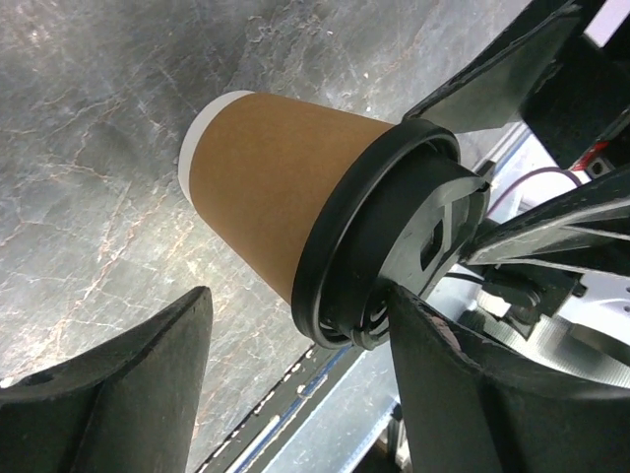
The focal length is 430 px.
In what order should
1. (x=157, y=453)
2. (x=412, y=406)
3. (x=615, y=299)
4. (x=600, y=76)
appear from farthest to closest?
(x=615, y=299), (x=600, y=76), (x=412, y=406), (x=157, y=453)

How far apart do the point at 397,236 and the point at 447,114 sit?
0.113m

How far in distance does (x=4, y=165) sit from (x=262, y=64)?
0.109 metres

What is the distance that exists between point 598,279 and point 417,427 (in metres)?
0.377

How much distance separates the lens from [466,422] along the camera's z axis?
7.3 cm

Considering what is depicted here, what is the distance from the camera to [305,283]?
0.405 feet

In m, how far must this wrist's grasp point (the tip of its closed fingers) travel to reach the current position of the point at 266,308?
0.150

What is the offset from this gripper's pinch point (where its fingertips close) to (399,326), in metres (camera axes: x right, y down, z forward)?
(0.030, 0.007, -0.027)

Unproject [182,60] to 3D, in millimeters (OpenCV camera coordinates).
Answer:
(-50, -66, 159)

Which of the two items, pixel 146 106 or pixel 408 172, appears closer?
pixel 408 172

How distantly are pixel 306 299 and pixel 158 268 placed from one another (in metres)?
0.104

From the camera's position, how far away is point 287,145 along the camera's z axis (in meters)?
0.141

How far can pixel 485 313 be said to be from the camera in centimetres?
78.9

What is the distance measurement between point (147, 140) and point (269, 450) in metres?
0.361

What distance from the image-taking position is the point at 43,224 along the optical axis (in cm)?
14.7

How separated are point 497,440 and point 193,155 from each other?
144 mm

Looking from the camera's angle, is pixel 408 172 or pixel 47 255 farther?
pixel 47 255

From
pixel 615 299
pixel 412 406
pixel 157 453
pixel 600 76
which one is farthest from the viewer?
pixel 615 299

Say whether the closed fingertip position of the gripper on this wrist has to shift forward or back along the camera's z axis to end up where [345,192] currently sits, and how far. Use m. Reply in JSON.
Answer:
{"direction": "back", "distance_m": 0.029}

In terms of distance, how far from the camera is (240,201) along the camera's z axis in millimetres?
145

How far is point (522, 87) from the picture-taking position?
0.681 feet

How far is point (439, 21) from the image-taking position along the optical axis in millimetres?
285

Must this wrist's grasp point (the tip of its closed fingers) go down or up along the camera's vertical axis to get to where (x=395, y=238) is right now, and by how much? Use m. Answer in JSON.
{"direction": "up", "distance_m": 0.018}

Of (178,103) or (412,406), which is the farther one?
(178,103)

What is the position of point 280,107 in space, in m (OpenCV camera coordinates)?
(-0.013, -0.049, 0.161)

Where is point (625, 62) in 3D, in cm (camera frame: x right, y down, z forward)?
(13.6, -7.6, 18.9)

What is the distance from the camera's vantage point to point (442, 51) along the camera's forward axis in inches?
12.15
